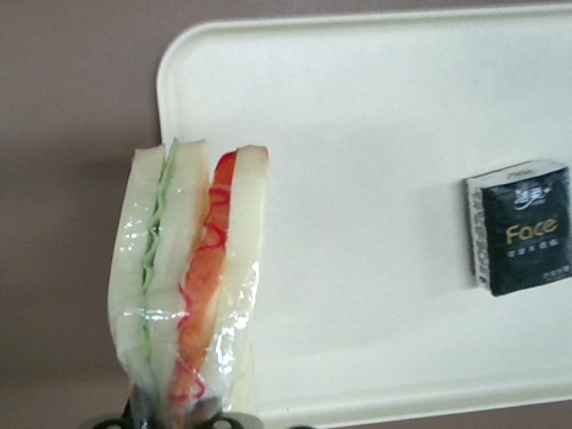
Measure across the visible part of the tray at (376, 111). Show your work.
True size ~ 27.2 cm
Edge pixels: (391, 14), (413, 417)
Apparent size = sqrt((413 - 391)**2 + (417 - 14)**2) = 404 px
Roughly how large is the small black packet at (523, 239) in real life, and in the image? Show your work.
True size ~ 7.4 cm
Edge pixels: (516, 166), (528, 286)
Apparent size = sqrt((528 - 516)**2 + (286 - 166)**2) = 121 px
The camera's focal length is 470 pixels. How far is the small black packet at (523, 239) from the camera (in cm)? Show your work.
Distance from the camera = focal length * true size / apparent size = 470 * 7.4 / 121 = 28.7 cm
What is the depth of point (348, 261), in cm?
30.7
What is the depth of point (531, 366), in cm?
34.1
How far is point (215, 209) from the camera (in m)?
0.165
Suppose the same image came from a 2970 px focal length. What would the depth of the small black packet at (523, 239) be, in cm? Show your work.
Distance from the camera = focal length * true size / apparent size = 2970 * 7.4 / 121 = 181.6 cm
